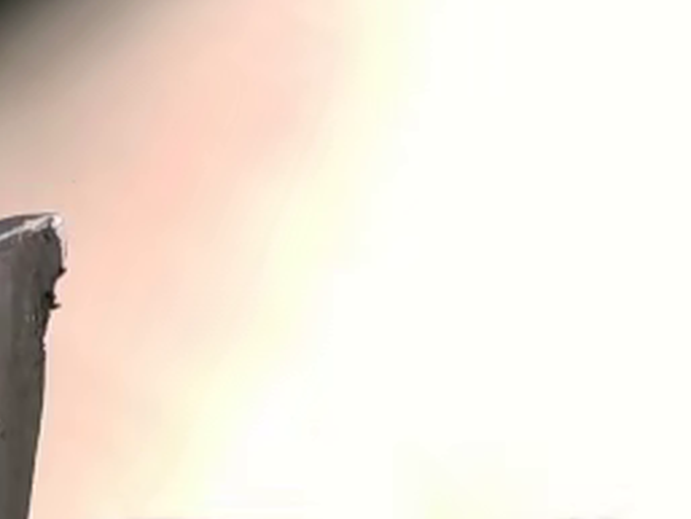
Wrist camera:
### What's the distance between the point at column 380, row 426 and the point at column 423, row 345 in metres?
about 0.017 m

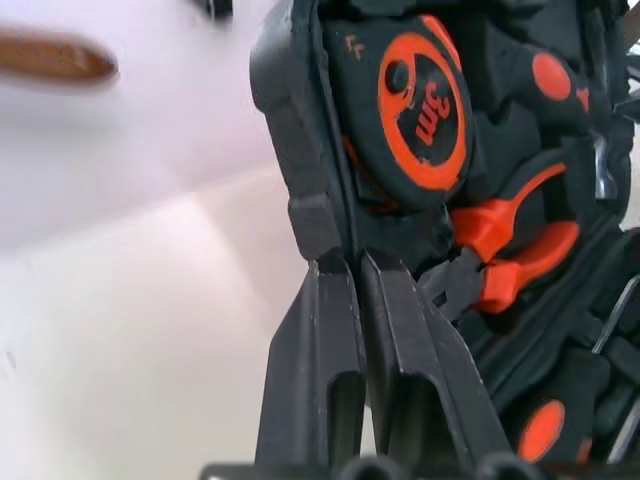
### What's the distance between the point at column 310, row 228 and the point at column 399, row 100 in metres?
about 0.043 m

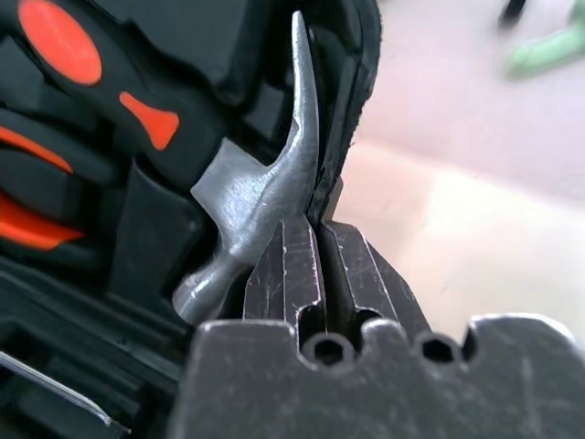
### What's the distance between the point at column 89, row 46 and the point at column 38, row 336 in metres?
about 0.115 m

